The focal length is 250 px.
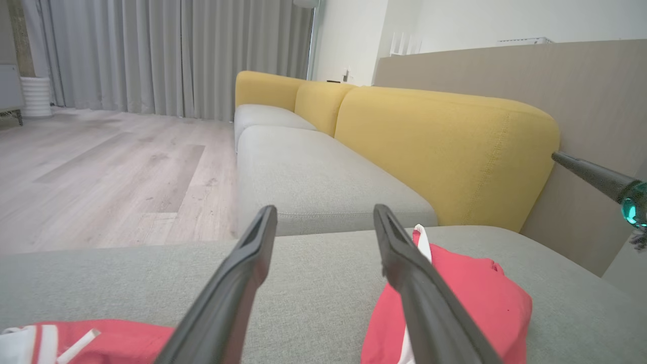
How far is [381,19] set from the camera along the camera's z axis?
5.548 ft

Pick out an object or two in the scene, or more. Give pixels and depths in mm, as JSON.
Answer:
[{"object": "red shorts", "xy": [470, 299], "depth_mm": 284}, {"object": "garment", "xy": [100, 338], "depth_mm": 156}]

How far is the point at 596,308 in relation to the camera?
0.364 m

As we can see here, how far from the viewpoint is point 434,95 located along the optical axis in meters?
0.925

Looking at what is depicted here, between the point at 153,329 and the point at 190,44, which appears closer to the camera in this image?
the point at 153,329

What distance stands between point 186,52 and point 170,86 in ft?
1.471

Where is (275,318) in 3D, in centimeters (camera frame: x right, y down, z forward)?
(-5.2, 13.4, 26.2)

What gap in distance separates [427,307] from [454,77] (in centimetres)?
135.2

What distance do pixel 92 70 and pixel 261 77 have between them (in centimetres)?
195.1

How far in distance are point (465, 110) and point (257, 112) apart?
1.546 meters

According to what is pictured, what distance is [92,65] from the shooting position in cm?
262.2

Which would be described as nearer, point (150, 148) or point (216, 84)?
point (150, 148)

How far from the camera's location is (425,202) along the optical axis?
2.562 ft

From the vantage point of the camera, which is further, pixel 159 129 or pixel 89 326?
pixel 159 129

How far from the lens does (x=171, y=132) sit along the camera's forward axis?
2377 mm

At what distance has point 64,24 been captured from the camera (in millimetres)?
2392

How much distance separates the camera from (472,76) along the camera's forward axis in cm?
105.2

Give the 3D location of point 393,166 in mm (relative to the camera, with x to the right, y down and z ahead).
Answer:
(292, -115, 1040)
